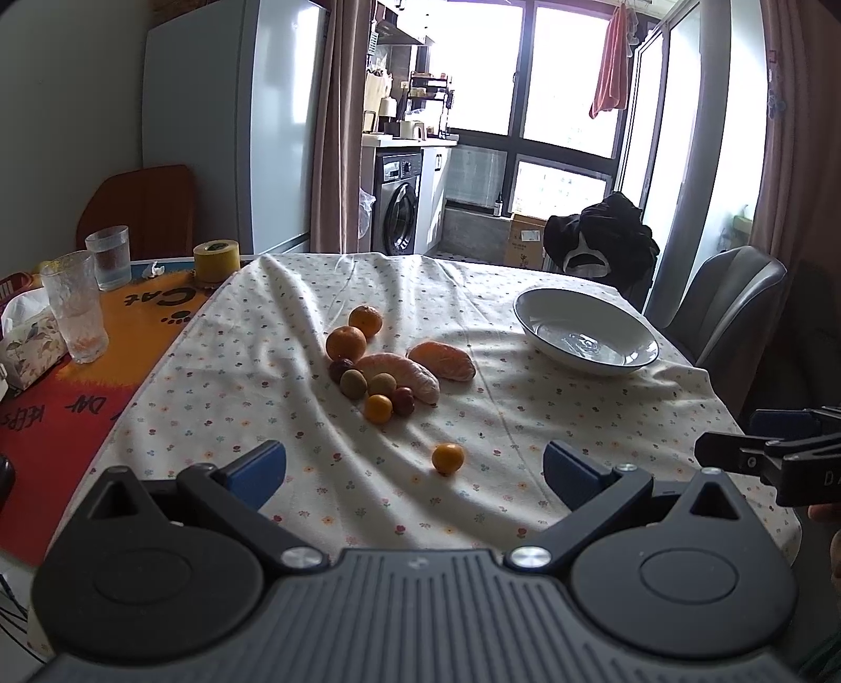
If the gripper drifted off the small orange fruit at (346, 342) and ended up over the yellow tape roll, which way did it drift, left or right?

left

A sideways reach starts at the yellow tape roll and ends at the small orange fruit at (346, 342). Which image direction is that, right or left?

right

